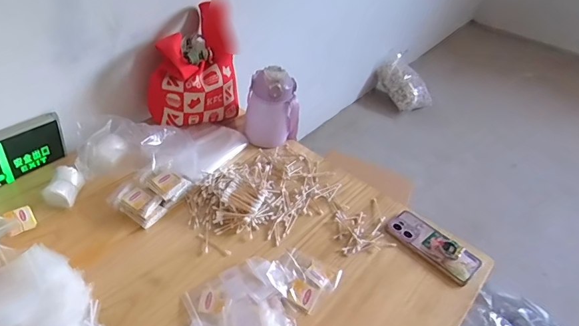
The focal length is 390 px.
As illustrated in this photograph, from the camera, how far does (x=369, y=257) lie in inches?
28.93

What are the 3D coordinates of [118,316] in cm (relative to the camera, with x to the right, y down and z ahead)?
(-26.0, 23.5, 55.8)

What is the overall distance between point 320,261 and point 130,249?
1.112ft

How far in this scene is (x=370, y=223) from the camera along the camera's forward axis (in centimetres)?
80.3

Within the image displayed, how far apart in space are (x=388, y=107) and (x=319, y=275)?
1.73 meters

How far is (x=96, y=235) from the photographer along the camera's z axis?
25.49 inches

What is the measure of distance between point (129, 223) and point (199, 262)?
0.15m

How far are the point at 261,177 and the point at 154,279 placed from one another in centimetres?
29.0

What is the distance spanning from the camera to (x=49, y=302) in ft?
1.71

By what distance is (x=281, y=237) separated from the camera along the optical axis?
2.388 ft

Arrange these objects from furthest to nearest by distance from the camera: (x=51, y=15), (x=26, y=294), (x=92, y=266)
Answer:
(x=51, y=15), (x=92, y=266), (x=26, y=294)

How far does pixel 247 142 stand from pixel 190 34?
307 millimetres

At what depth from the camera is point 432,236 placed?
0.79 m

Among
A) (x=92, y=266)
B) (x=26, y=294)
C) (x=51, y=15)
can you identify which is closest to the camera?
(x=26, y=294)

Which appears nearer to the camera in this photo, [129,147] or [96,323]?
[96,323]

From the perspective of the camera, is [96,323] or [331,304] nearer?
[96,323]

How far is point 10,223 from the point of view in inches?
24.08

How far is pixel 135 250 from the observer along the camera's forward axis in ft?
2.12

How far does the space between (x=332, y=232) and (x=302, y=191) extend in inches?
4.22

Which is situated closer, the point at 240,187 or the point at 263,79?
the point at 240,187

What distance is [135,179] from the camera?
2.346ft

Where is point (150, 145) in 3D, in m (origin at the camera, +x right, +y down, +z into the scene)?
(-0.272, -0.035, 0.732)

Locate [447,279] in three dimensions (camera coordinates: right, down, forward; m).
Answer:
(0.268, 0.202, 0.732)
